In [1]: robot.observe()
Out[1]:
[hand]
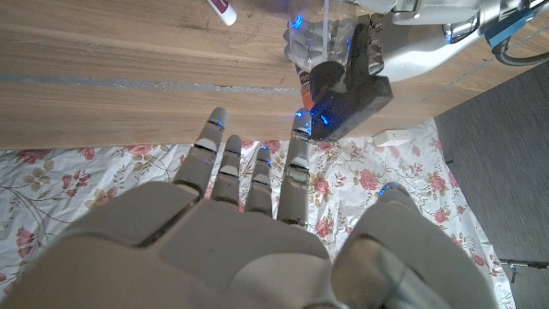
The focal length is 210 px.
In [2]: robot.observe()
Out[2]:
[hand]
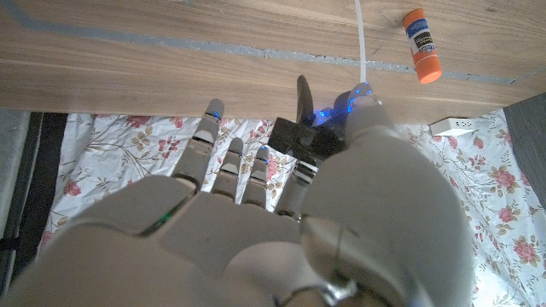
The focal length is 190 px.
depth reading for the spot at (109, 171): 47 cm
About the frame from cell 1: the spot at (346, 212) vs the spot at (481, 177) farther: the spot at (481, 177)
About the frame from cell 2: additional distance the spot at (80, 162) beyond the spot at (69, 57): 15 cm
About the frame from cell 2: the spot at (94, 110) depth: 45 cm
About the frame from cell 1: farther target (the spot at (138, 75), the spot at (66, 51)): the spot at (138, 75)
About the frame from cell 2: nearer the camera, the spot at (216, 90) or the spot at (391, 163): the spot at (391, 163)
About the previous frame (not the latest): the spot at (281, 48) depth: 34 cm
